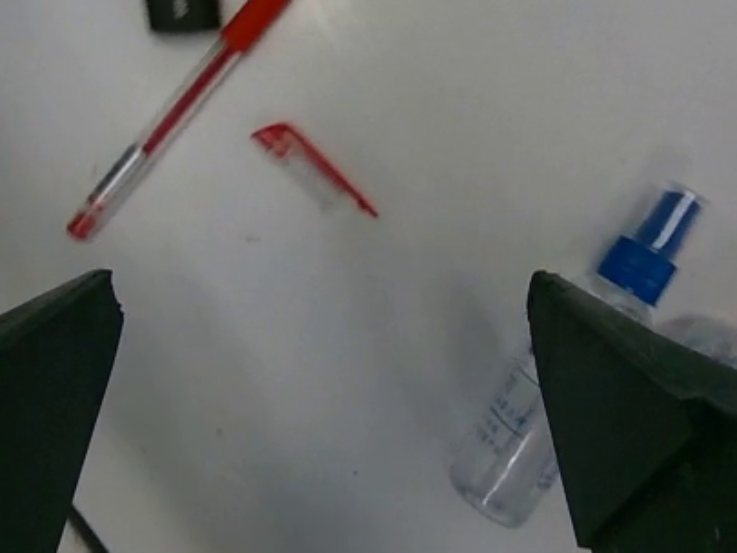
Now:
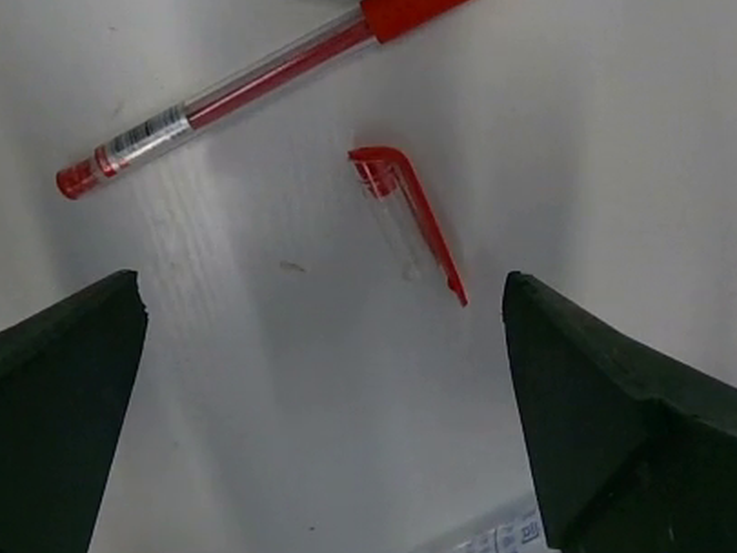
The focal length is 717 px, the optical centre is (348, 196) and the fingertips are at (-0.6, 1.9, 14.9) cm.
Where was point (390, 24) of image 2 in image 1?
[243, 40]
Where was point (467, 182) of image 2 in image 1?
[338, 127]
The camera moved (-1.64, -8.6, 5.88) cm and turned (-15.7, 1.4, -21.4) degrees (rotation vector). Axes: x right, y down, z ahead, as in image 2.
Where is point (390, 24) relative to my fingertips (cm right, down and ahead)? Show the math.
In image 1: (243, 40)
Lens distortion: small
Corrected for the turn = (243, 40) rotated by (15.7, -1.4, 21.4) degrees = (324, -217)
Shift in y = -217 - 24 = -241 px
Pixels from centre = -217 - 196 = -413 px
Depth = (focal length * move down - pixels from centre * move ahead) / shift = (717 * (-8.6) - (-413) * 5.88) / (-241) = (-6166.2 - (-2428.44)) / (-241) = -3737.76 / (-241) = 15.5 cm
Right of the camera = (x - centre x) * depth / focal length = (390 - 348) * 15.5 / 717 = 0.9 cm
Down from the camera = (y - centre y) * depth / focal length = (24 - 196) * 15.5 / 717 = -3.7 cm
Offset = (right, down, depth) - fingertips = (0.9, -3.7, 15.5) - (-0.6, 1.9, 14.9) = (1.5, -5.6, 0.6) cm
Between the fingers? no
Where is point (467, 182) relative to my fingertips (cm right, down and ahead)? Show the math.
In image 1: (338, 127)
Lens distortion: small
Corrected for the turn = (338, 127) rotated by (15.7, -1.4, 21.4) degrees = (385, -79)
Shift in y = -79 - 182 = -261 px
Pixels from centre = -79 - 196 = -275 px
Depth = (focal length * move down - pixels from centre * move ahead) / shift = (717 * (-8.6) - (-275) * 5.88) / (-261) = (-6166.2 - (-1617)) / (-261) = -4549.2 / (-261) = 17.4 cm
Right of the camera = (x - centre x) * depth / focal length = (467 - 348) * 17.4 / 717 = 2.9 cm
Down from the camera = (y - centre y) * depth / focal length = (182 - 196) * 17.4 / 717 = -0.3 cm
Offset = (right, down, depth) - fingertips = (2.9, -0.3, 17.4) - (-0.6, 1.9, 14.9) = (3.5, -2.2, 2.5) cm
Between the fingers? no
